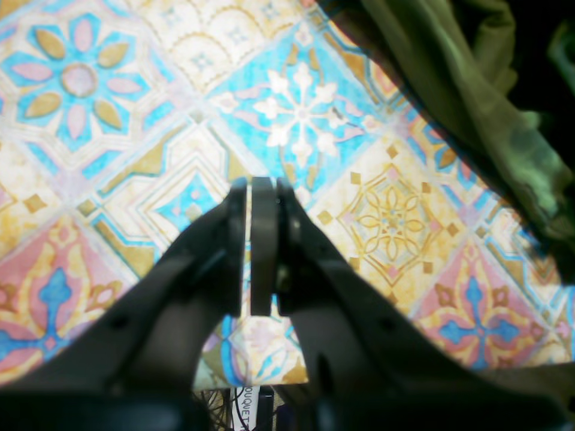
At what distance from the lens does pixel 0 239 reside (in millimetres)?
142

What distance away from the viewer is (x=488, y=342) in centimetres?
22.5

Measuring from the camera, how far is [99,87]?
16.4 centimetres

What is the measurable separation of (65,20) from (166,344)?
0.187m

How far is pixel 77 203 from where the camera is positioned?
0.154 meters

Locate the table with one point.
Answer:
(51, 149)

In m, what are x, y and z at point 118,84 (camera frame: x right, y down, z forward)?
(-0.091, -0.071, 0.168)

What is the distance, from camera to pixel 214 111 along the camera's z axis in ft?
0.603

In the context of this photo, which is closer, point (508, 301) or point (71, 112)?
point (71, 112)

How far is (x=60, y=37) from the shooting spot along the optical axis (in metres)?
0.161

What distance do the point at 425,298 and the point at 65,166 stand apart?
221mm

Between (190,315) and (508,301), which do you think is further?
(508,301)

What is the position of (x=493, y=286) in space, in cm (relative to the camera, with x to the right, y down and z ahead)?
(14.0, 4.8, 23.2)

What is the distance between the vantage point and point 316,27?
0.213 metres

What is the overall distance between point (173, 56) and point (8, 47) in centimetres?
8.1

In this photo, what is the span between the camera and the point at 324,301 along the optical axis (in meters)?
0.076

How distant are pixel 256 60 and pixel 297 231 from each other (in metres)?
0.146

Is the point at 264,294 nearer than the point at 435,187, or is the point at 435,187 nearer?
the point at 264,294
